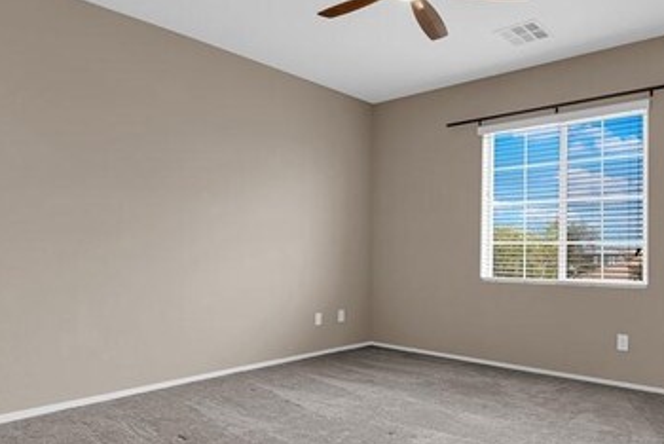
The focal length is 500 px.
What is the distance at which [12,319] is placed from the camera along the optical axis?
11.5 feet

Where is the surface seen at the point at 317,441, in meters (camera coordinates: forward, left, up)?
(2.84, 0.06, -1.25)

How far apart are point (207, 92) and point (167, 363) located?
2.23 meters

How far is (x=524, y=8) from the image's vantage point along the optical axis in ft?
11.1

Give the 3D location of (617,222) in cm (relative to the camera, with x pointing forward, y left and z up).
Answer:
(380, -236, -1)

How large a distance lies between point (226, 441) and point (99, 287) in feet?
5.25

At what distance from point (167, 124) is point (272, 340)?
6.83 ft

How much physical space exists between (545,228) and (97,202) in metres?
3.58

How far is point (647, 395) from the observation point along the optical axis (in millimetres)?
3343

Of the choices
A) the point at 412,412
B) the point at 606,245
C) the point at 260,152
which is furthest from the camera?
the point at 260,152

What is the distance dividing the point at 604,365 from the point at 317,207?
3.08 m

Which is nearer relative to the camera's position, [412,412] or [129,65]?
[412,412]

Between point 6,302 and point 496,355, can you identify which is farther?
point 496,355

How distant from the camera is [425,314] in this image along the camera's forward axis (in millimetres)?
5155

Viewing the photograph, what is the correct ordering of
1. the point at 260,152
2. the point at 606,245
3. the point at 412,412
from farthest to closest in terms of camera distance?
the point at 260,152 > the point at 606,245 > the point at 412,412

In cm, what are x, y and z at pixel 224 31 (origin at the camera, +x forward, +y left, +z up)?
(423, 78, 148)

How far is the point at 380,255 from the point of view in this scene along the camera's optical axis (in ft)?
18.5

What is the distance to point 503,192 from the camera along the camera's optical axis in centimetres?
467

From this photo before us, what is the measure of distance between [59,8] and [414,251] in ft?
11.5

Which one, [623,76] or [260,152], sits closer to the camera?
[623,76]

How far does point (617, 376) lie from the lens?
11.9 feet

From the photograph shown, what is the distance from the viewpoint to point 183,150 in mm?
4340

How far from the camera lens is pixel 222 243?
4.55m
